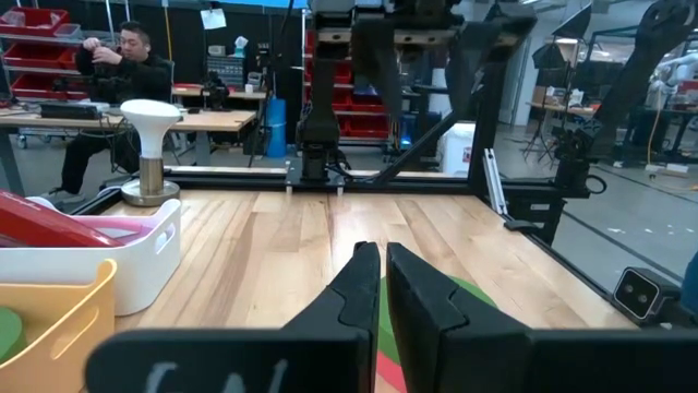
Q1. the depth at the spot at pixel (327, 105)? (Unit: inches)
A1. Roughly 26.6in.

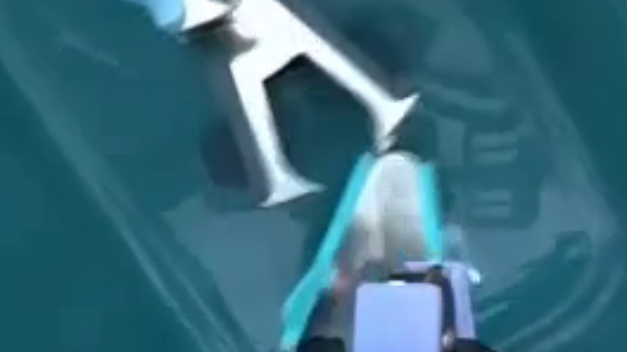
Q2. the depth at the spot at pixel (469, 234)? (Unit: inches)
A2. Roughly 7.8in.

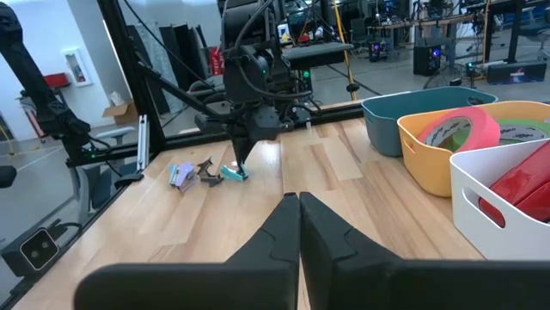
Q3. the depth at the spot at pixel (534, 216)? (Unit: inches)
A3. Roughly 10.3in.

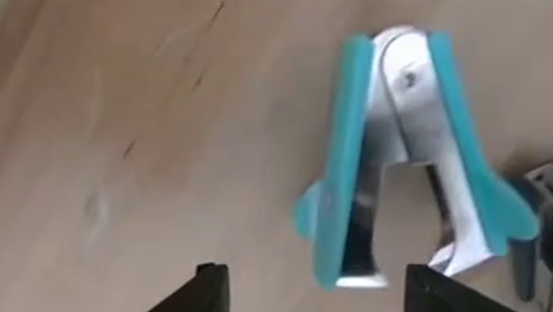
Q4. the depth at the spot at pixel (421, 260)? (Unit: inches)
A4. Roughly 5.8in.

